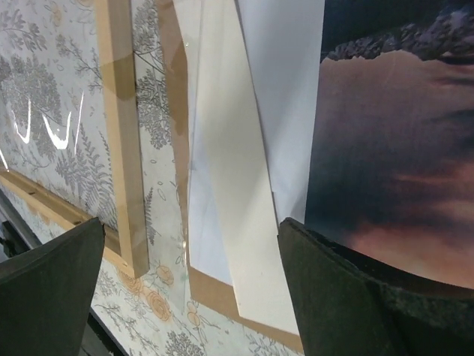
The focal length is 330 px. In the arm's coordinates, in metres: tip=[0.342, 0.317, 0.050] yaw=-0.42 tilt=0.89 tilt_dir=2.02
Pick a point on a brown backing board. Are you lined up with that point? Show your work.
Brown backing board: pixel (208, 289)
Going straight down, the gripper lands at: (238, 200)
Gap right in the picture ≈ -0.024 m
Gap up in the picture ≈ -0.072 m
Picture right, in the arm's axes = (cos(yaw), sin(yaw)) = (cos(-0.42), sin(-0.42)) = (0.913, -0.408)
Picture up, in the arm's axes = (-sin(yaw), cos(yaw)) = (0.408, 0.913)
Move = gap right · picture right + gap up · picture up = -0.024 · (0.913, -0.408) + (-0.072) · (0.408, 0.913) = (-0.051, -0.056) m
Target = tip + move = (0.342, 0.317) + (-0.051, -0.056) = (0.291, 0.261) m
Length of the move = √((-0.051)² + (-0.056)²) = 0.076 m
Lined up (within 0.02 m)? 0.076 ≥ 0.02, so no
